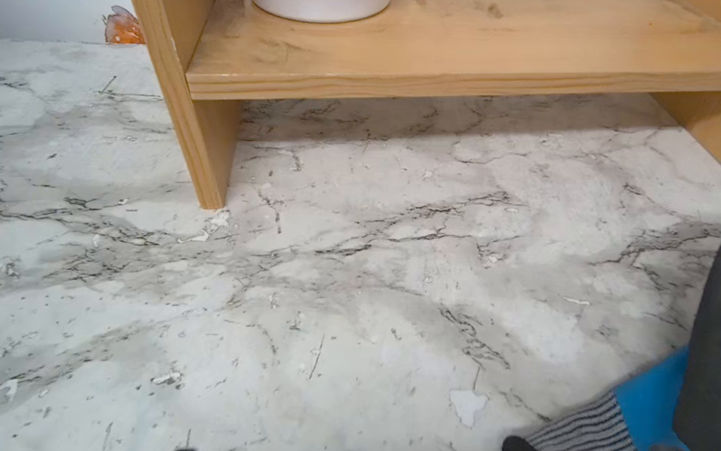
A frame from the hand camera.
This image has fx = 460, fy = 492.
[INFO] range to the point at (550,383): 0.194 m
[INFO] camera depth of the point at (680,366): 0.182 m
[INFO] the point at (244,311) distance from lens: 0.226 m
